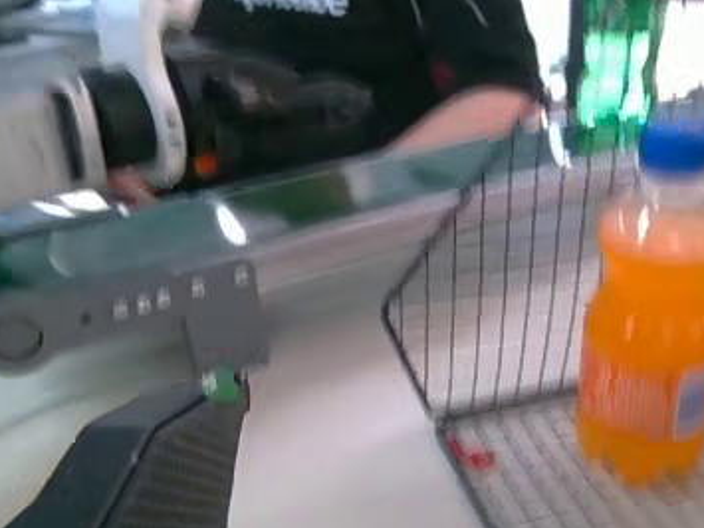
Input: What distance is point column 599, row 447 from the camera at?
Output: The camera is 0.344 meters from point column 599, row 447.
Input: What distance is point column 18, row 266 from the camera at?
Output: About 0.415 meters.
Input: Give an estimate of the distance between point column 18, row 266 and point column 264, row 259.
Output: About 0.122 meters apart.
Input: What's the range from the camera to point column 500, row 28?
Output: Roughly 0.823 meters.
